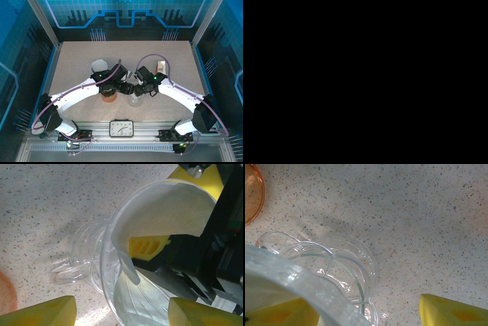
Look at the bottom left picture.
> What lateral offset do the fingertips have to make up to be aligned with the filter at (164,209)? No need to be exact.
3 centimeters to the right
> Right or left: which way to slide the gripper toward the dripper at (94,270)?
Left
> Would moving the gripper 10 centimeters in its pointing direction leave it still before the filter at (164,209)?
No
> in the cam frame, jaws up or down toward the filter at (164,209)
Up
